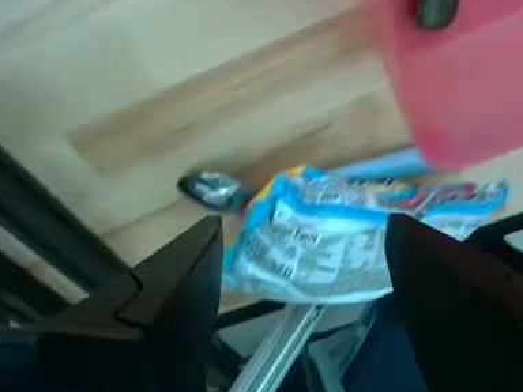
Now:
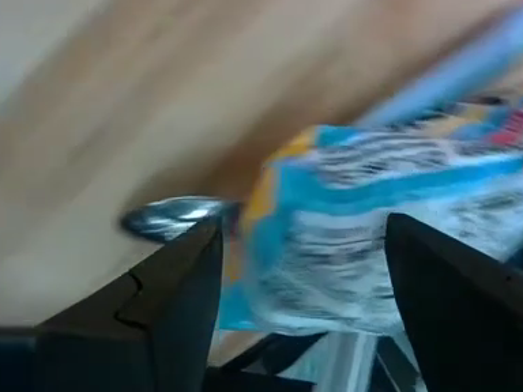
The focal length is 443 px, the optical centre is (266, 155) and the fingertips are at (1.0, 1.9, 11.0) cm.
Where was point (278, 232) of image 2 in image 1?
[266, 212]
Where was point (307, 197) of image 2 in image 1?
[288, 199]
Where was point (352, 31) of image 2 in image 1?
[341, 118]
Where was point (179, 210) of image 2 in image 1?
[216, 184]
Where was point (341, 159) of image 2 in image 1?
[312, 187]
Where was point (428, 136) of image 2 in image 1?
[365, 191]
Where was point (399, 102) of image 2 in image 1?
[356, 165]
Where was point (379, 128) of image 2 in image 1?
[342, 178]
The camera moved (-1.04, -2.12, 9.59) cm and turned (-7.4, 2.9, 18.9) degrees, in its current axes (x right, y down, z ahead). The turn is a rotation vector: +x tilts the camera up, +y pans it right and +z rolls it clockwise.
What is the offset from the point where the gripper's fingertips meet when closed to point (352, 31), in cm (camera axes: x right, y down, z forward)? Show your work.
Same point in image 1: (341, 118)
Lens distortion: small
Corrected for the turn = (341, 118) rotated by (7.4, -2.9, -18.9) degrees = (294, 42)
Disparity in x = 294 - 352 = -58 px
Pixels from centre = 294 - 266 = 28 px
Depth = (focal length * move right - pixels from centre * move ahead) / disparity = (443 * (-1.04) - 28 * 9.59) / (-58) = (-460.72 - 268.52) / (-58) = -729.24 / (-58) = 12.6 cm
Right of the camera = (x - centre x) * depth / focal length = (352 - 266) * 12.6 / 443 = 2.4 cm
Down from the camera = (y - centre y) * depth / focal length = (31 - 155) * 12.6 / 443 = -3.5 cm
From the fingertips = (right, down, depth) - fingertips = (2.4, -3.5, 12.6) - (1.0, 1.9, 11.0) = (1.4, -5.4, 1.6) cm
Between the fingers? no
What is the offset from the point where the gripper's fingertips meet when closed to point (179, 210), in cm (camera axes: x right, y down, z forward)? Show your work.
Same point in image 1: (216, 184)
Lens distortion: small
Corrected for the turn = (216, 184) rotated by (7.4, -2.9, -18.9) degrees = (196, 146)
Disparity in y = 146 - 210 = -64 px
Pixels from centre = 146 - 155 = -9 px
Depth = (focal length * move down - pixels from centre * move ahead) / disparity = (443 * (-2.12) - (-9) * 9.59) / (-64) = (-939.16 - (-86.31)) / (-64) = -852.85 / (-64) = 13.3 cm
Right of the camera = (x - centre x) * depth / focal length = (179 - 266) * 13.3 / 443 = -2.6 cm
Down from the camera = (y - centre y) * depth / focal length = (210 - 155) * 13.3 / 443 = 1.7 cm
From the fingertips = (right, down, depth) - fingertips = (-2.6, 1.7, 13.3) - (1.0, 1.9, 11.0) = (-3.6, -0.2, 2.3) cm
Between the fingers? no
